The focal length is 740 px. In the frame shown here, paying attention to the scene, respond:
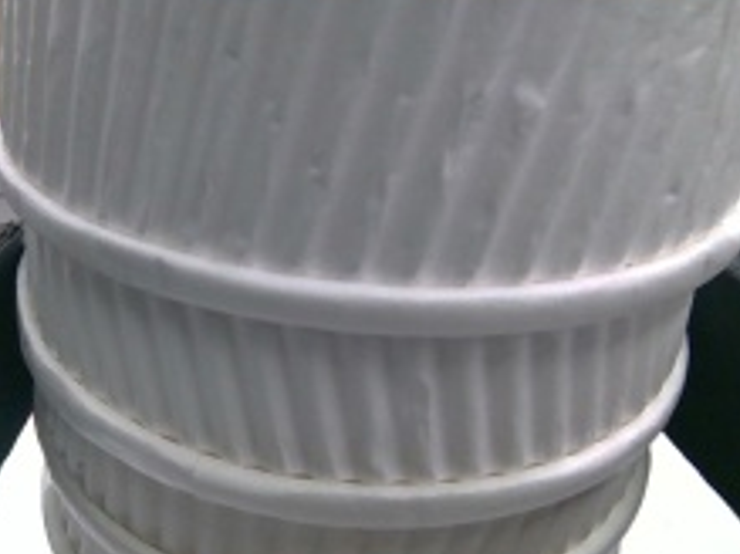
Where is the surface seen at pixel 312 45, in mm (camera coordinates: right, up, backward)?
(-3, 13, -41)

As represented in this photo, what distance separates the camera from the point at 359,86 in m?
0.042

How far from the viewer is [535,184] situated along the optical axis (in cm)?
4.5

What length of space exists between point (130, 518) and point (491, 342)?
3.4 cm

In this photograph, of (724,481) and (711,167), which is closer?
(711,167)

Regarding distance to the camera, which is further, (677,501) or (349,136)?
(677,501)

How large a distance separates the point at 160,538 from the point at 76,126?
35 millimetres

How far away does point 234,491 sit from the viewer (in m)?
0.053

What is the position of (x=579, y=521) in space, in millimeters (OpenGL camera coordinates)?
(17, -21, -65)

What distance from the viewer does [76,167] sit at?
4.8 cm

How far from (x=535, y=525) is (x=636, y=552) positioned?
1.321 feet

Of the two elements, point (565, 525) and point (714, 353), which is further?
point (714, 353)

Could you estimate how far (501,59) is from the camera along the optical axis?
1.65 inches

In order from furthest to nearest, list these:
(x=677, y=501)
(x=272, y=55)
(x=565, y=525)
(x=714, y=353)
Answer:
(x=677, y=501) → (x=714, y=353) → (x=565, y=525) → (x=272, y=55)

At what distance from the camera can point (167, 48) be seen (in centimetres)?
4.2

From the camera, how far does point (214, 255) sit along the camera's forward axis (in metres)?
0.047

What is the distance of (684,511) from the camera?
45.2 cm

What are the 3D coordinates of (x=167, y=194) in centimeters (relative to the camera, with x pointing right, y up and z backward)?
(-1.3, 0.5, -4.6)

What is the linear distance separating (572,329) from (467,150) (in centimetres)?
1.6

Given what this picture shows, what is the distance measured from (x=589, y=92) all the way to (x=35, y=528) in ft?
1.341

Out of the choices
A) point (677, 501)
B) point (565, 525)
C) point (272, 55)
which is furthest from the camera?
point (677, 501)

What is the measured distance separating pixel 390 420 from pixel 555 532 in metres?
0.022

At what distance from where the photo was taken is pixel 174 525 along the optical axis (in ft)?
0.192
